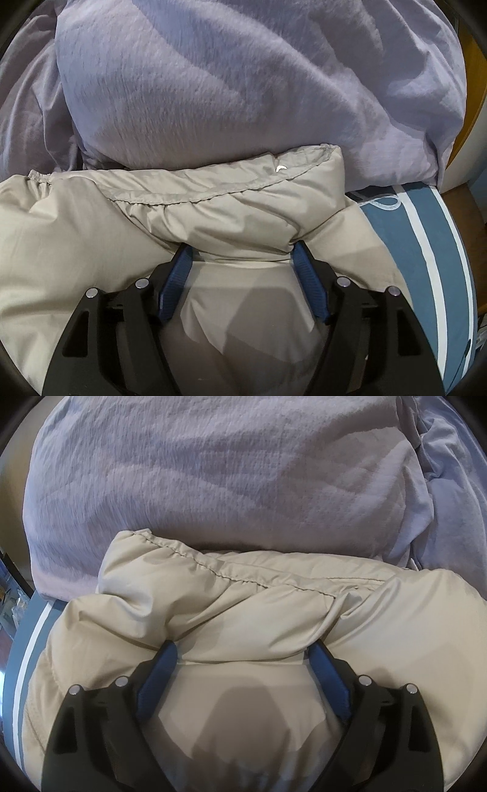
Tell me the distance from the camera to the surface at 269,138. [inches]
About 5.1 in from the camera.

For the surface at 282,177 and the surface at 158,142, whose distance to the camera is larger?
I'd go with the surface at 158,142.

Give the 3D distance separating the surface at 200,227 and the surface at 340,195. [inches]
Roughly 3.6 in.

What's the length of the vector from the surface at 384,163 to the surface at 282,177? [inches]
I'd say 5.9 in.

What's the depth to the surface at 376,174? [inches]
Approximately 6.6 in.

